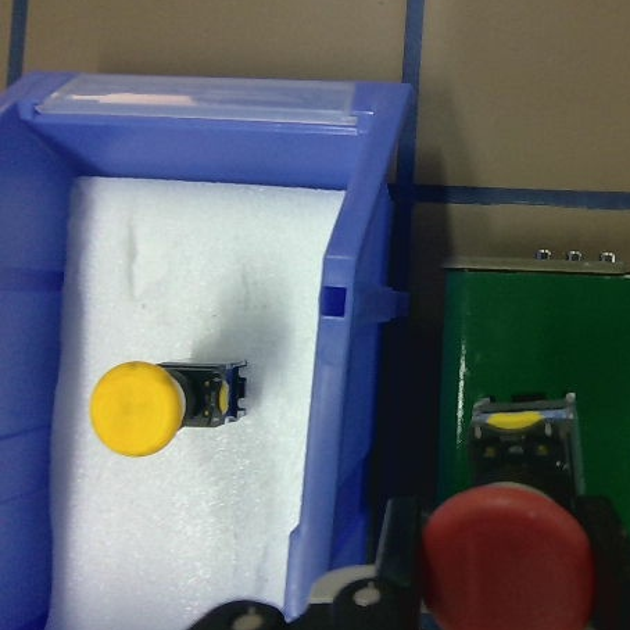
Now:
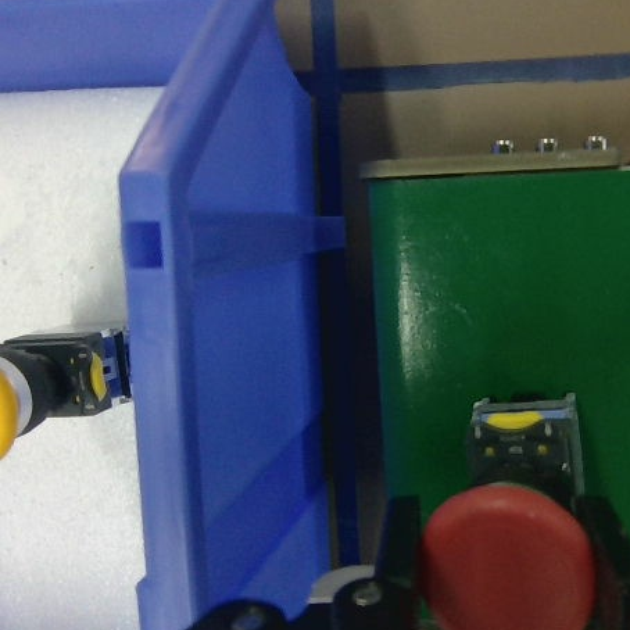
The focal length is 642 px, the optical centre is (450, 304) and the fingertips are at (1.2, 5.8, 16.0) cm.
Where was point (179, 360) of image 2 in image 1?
[342, 380]
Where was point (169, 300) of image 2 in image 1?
[344, 339]
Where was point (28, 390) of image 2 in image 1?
[184, 400]
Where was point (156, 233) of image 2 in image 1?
[341, 295]
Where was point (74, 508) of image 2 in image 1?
[165, 510]
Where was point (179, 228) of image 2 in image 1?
[355, 292]
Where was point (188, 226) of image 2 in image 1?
[356, 292]
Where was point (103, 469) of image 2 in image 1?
[196, 478]
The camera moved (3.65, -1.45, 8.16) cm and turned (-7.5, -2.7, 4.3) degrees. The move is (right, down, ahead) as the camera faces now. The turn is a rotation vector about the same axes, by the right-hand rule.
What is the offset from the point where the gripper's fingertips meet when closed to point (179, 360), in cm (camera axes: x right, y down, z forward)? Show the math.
Match in image 1: (342, 380)
Lens distortion: small
Corrected for the turn = (342, 380) rotated by (7.5, 2.7, -4.3) degrees = (376, 302)
Disparity in x = 376 - 179 = 197 px
Pixels from centre = 376 - 450 = -74 px
Depth = (focal length * move right - pixels from centre * move ahead) / disparity = (642 * 3.65 - (-74) * 8.16) / 197 = (2343.3 - (-603.84)) / 197 = 2947.14 / 197 = 15.0 cm
Right of the camera = (x - centre x) * depth / focal length = (179 - 450) * 15.0 / 642 = -6.3 cm
Down from the camera = (y - centre y) * depth / focal length = (360 - 304) * 15.0 / 642 = 1.3 cm
Offset = (right, down, depth) - fingertips = (-6.3, 1.3, 15.0) - (1.2, 5.8, 16.0) = (-7.5, -4.5, -1.0) cm
Between the fingers? no
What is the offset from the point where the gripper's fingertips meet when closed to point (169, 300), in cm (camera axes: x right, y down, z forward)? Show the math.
Match in image 1: (344, 339)
Lens distortion: small
Corrected for the turn = (344, 339) rotated by (7.5, 2.7, -4.3) degrees = (375, 262)
Disparity in x = 375 - 169 = 206 px
Pixels from centre = 375 - 450 = -75 px
Depth = (focal length * move right - pixels from centre * move ahead) / disparity = (642 * 3.65 - (-75) * 8.16) / 206 = (2343.3 - (-612)) / 206 = 2955.3 / 206 = 14.3 cm
Right of the camera = (x - centre x) * depth / focal length = (169 - 450) * 14.3 / 642 = -6.3 cm
Down from the camera = (y - centre y) * depth / focal length = (300 - 304) * 14.3 / 642 = -0.1 cm
Offset = (right, down, depth) - fingertips = (-6.3, -0.1, 14.3) - (1.2, 5.8, 16.0) = (-7.5, -5.9, -1.7) cm
Between the fingers? no
